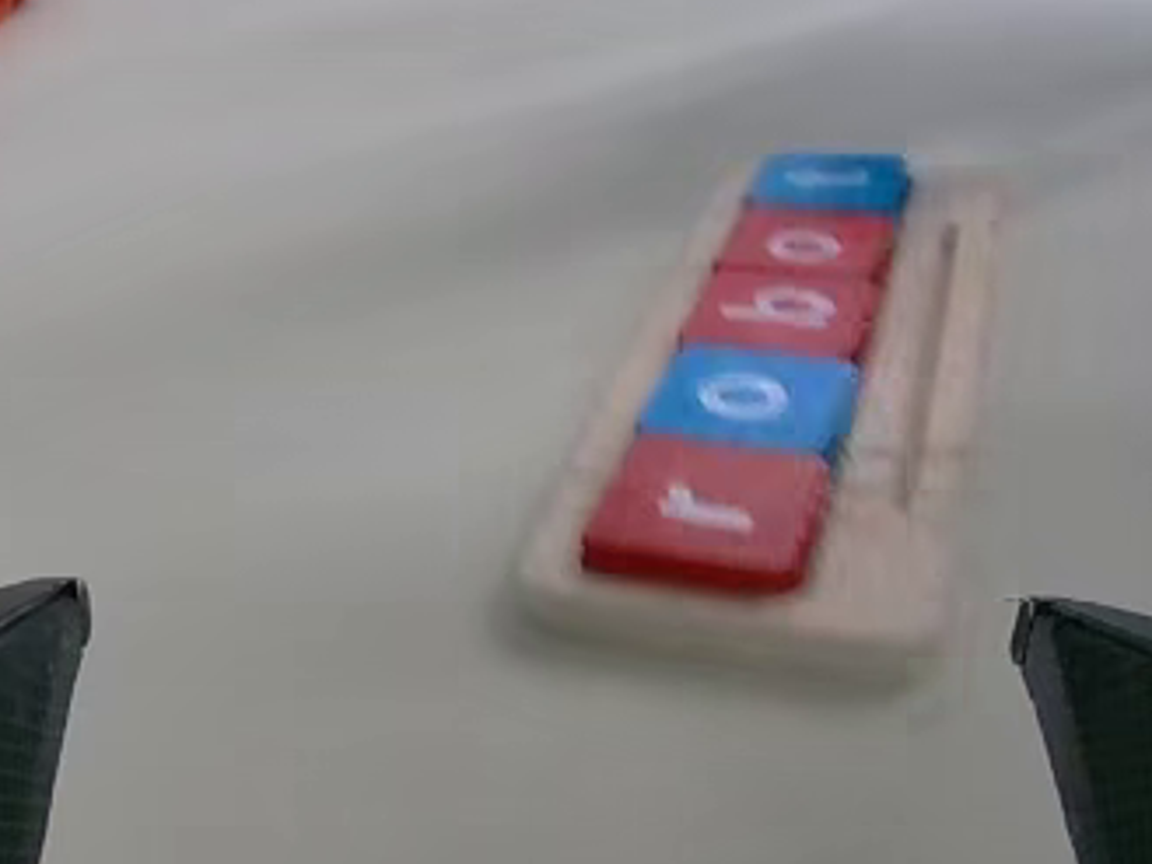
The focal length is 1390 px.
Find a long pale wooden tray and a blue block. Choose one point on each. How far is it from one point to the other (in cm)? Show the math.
Long pale wooden tray: pixel (866, 606), depth ~ 18.7 cm
Blue block: pixel (733, 397), depth ~ 22.4 cm
Difference across the image ~ 3.4 cm
Depth difference = 22.4 - 18.7 = 3.7 cm
Total distance = sqrt(difference across the image**2 + depth difference**2) = sqrt(3.4**2 + 3.7**2) = 5.0 cm
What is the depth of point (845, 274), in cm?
26.0
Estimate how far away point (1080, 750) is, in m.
0.095
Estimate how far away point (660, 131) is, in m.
0.350
